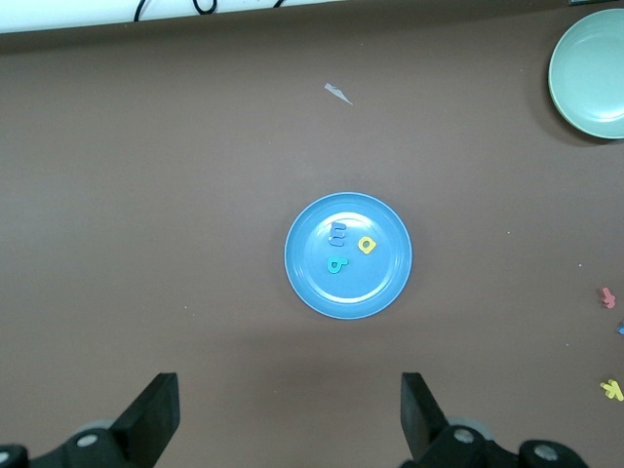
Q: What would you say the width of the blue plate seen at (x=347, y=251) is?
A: 19.7 cm
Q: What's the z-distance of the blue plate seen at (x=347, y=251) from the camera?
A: 60.4 cm
